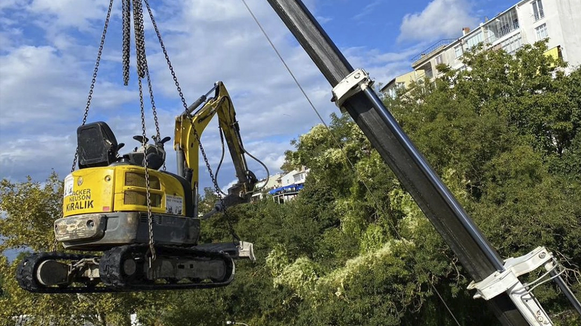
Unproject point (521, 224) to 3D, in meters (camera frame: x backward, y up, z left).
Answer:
(-17.14, -1.97, -7.40)

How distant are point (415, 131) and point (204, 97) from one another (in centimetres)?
1267

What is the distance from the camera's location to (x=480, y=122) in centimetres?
1958

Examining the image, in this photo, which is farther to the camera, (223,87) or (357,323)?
(357,323)

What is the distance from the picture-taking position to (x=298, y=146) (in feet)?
69.8

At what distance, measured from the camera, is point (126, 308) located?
61.1ft

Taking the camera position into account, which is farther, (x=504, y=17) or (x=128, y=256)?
(x=504, y=17)

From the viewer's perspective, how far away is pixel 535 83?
1042 inches

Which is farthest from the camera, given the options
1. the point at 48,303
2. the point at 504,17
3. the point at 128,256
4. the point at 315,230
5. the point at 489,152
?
the point at 504,17

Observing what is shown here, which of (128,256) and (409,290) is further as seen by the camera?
(409,290)

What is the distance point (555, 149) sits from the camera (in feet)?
92.8

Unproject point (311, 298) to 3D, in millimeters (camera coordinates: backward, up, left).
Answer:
(-18469, -4686, -716)

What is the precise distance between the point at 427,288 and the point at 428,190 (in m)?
15.3

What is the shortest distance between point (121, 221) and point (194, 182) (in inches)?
75.7

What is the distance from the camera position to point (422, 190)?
4.13 metres

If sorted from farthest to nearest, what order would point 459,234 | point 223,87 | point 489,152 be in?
point 489,152 → point 223,87 → point 459,234

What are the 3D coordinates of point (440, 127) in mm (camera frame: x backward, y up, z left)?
(-18859, 1241, -5276)

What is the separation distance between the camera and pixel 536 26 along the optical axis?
133 feet

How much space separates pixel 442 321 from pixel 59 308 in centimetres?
1345

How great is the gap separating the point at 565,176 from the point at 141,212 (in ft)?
77.9

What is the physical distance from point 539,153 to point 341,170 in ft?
27.0

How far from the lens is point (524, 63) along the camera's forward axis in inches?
1055

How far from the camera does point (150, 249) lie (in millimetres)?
6457
